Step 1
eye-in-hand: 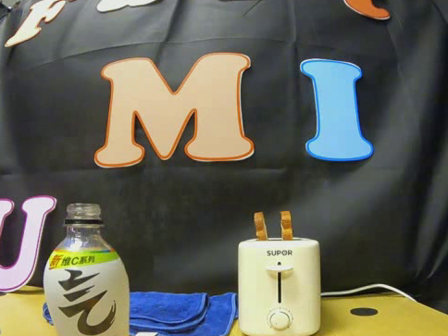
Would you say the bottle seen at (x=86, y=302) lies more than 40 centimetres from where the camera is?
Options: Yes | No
No
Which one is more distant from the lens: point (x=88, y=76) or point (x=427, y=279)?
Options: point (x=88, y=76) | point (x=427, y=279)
point (x=88, y=76)
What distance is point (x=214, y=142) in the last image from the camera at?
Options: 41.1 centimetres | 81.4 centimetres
81.4 centimetres
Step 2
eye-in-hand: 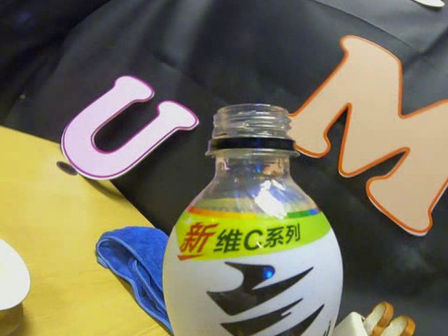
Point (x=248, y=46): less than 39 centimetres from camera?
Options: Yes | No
No
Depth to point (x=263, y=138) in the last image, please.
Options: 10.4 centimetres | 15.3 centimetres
10.4 centimetres
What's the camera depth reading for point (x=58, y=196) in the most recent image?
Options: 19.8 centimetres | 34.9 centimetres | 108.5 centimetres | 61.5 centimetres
61.5 centimetres
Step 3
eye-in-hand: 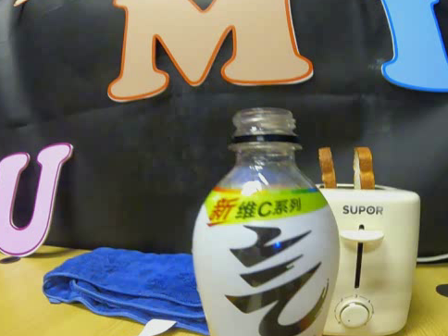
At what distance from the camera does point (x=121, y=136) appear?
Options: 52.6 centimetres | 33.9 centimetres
52.6 centimetres
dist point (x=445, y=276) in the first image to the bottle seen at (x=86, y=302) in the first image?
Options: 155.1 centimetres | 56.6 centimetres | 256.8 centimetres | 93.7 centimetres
93.7 centimetres
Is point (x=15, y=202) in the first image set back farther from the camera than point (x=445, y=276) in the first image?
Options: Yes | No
Yes
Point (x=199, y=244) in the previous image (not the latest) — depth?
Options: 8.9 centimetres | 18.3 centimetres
8.9 centimetres
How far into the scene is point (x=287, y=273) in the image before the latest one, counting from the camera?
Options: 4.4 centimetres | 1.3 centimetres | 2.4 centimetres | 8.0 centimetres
8.0 centimetres
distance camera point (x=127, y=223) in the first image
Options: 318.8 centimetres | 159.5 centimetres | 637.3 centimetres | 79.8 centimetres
79.8 centimetres
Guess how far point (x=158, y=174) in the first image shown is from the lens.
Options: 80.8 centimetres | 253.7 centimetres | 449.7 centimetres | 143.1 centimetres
80.8 centimetres
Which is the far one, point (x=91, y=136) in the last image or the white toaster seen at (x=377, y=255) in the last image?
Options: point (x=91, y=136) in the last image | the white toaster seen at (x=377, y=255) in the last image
point (x=91, y=136) in the last image
